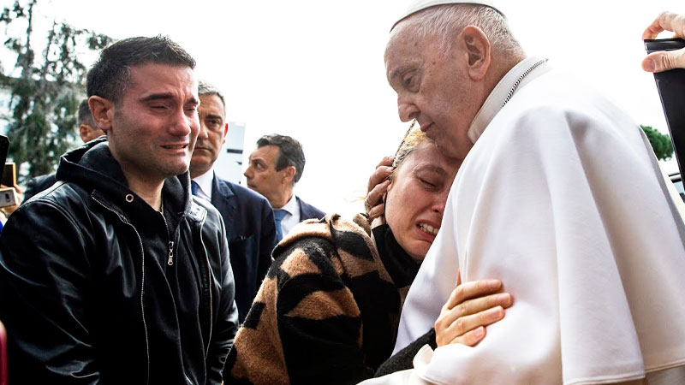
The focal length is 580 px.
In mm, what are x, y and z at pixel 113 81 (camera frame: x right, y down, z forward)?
(-1151, -557, 2934)

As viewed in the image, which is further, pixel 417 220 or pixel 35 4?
pixel 35 4

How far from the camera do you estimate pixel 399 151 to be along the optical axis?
2387mm

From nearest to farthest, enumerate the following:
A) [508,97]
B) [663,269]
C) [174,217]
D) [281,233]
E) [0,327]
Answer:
[0,327] < [663,269] < [508,97] < [174,217] < [281,233]

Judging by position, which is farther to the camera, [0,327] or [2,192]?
[2,192]

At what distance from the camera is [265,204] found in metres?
4.49

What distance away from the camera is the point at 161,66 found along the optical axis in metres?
2.94

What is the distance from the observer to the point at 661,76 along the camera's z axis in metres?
1.73

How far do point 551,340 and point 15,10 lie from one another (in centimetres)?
1368

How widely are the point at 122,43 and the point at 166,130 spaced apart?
54 centimetres

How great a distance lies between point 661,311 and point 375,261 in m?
0.96

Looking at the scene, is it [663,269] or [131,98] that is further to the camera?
[131,98]

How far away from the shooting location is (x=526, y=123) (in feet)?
4.71

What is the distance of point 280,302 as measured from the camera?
1876mm

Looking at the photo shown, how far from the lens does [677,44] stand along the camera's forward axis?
1.81m

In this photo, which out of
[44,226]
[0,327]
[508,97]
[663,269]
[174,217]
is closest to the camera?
[0,327]

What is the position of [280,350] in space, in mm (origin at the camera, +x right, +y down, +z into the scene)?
(-205, 520, 1923)

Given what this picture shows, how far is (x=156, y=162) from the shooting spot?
2779 mm

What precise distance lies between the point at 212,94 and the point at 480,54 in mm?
3045

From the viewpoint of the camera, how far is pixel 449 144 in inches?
79.8

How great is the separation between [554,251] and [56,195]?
1.98m

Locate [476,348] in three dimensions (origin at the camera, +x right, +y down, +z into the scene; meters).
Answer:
(0.29, 0.34, 1.26)

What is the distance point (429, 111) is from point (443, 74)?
13 centimetres
